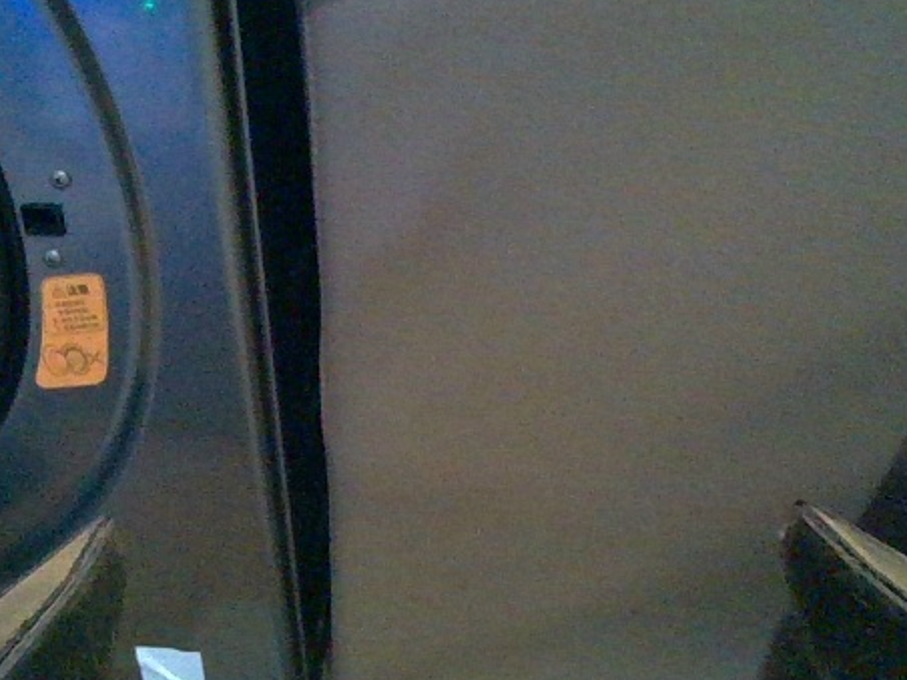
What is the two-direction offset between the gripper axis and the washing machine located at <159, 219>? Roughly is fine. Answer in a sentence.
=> It's 98 mm to the left and 52 mm down in the gripper's frame.
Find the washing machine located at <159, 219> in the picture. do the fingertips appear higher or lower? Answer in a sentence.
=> In the picture, the fingertips appear lower than the washing machine located at <159, 219>.
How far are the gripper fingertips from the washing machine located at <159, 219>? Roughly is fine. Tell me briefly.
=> The washing machine located at <159, 219> is 269 mm away.
